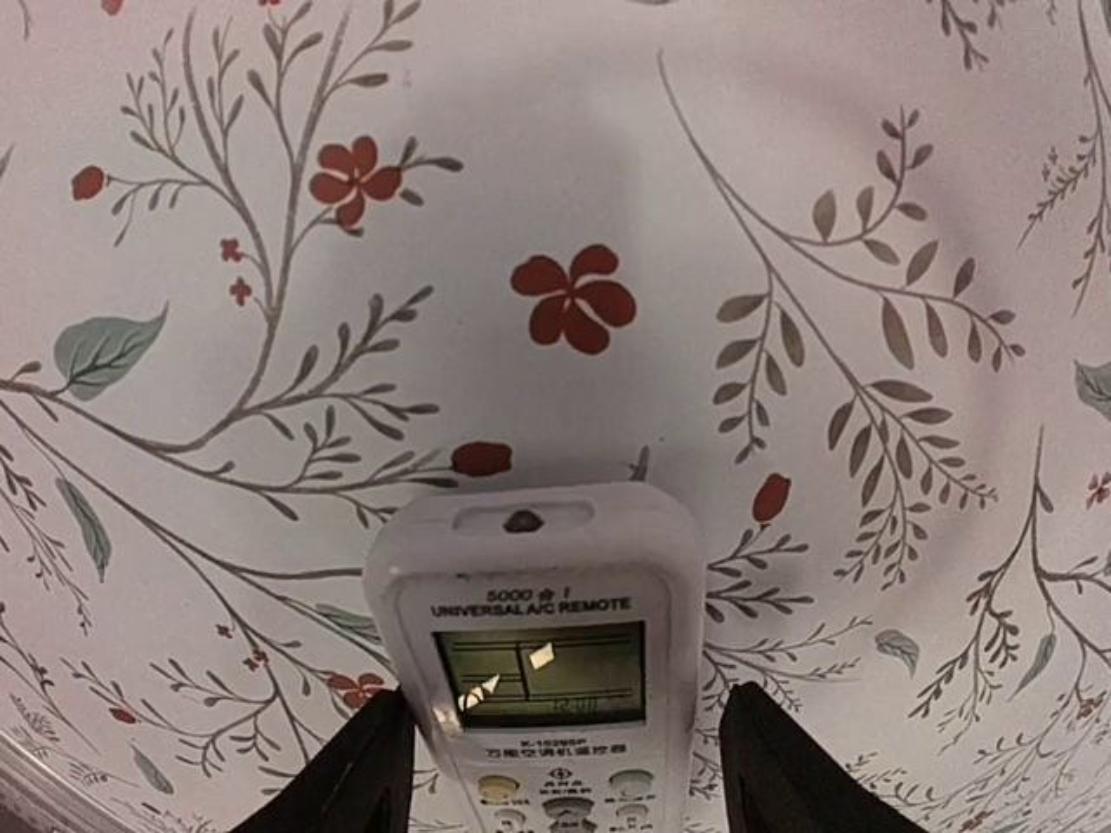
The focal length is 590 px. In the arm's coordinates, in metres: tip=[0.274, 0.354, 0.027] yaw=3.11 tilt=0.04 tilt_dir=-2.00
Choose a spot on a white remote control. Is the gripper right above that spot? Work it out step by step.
White remote control: pixel (539, 615)
Spot straight below the gripper: (565, 718)
Offset right in the image ≈ -0.004 m
Offset up in the image ≈ 0.029 m
Image right, in the arm's axes = (cos(yaw), sin(yaw)) = (cos(3.11), sin(3.11)) = (-1.000, 0.032)
Image up, in the arm's axes = (-sin(yaw), cos(yaw)) = (-0.032, -1.000)
Move = offset right × image right + offset up × image up = -0.004 × (-1.000, 0.032) + 0.029 × (-0.032, -1.000) = (0.003, -0.029) m
New position = tip + move = (0.274, 0.354) + (0.003, -0.029) = (0.277, 0.325) m
Length of the move = √(0.003² + (-0.029)²) = 0.029 m
Lined up (within 0.02 m)? 0.029 ≥ 0.02, so no
